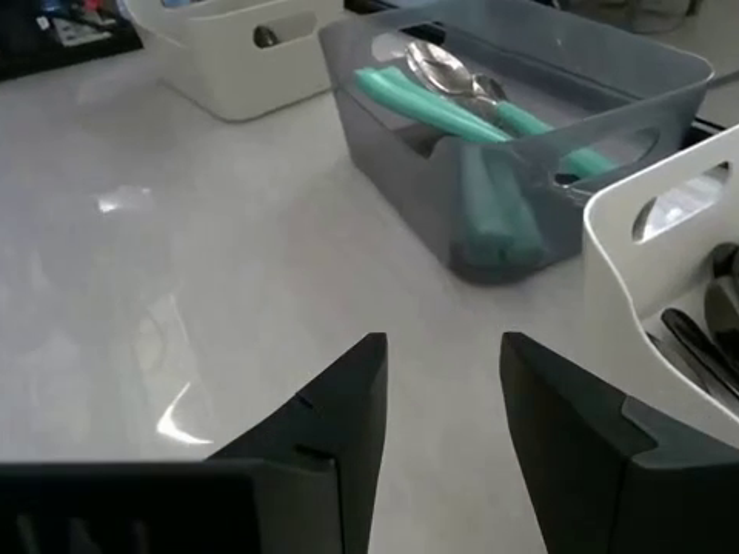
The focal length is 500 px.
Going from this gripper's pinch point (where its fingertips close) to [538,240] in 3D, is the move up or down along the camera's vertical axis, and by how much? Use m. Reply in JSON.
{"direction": "up", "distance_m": 0.036}

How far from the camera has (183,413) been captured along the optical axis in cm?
21.3

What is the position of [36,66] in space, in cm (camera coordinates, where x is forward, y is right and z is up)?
(57.5, -36.1, 22.9)

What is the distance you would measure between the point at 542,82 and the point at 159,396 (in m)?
0.313

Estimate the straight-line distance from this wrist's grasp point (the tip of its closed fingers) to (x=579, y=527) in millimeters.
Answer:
43

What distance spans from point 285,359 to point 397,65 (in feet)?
0.685

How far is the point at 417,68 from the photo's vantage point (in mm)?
327

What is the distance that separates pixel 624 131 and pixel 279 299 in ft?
0.578

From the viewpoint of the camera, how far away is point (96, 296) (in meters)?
0.277

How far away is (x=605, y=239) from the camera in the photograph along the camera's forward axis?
0.168 meters

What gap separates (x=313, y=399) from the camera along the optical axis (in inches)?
2.91

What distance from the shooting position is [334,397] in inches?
2.92

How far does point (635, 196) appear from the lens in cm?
16.5

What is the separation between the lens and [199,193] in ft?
1.133

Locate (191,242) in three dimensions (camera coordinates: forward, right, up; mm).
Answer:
(303, -103, 20)

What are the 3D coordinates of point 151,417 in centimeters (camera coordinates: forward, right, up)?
(21.4, -8.9, -5.8)

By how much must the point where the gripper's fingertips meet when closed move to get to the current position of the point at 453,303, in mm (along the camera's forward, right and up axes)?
(132, 21, 6)

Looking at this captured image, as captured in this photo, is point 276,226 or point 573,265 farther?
point 276,226

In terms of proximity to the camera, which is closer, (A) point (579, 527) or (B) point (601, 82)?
(A) point (579, 527)

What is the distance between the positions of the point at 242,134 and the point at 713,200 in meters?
0.332

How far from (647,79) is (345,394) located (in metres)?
0.275

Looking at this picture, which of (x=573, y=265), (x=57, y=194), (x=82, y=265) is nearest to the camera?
(x=573, y=265)

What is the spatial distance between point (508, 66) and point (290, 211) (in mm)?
194

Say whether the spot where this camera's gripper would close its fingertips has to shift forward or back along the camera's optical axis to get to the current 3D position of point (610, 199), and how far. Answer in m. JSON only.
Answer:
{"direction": "forward", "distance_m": 0.050}

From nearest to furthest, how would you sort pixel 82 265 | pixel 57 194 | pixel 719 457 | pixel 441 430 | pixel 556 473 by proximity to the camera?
pixel 719 457
pixel 556 473
pixel 441 430
pixel 82 265
pixel 57 194

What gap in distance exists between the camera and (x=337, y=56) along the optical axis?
317 millimetres
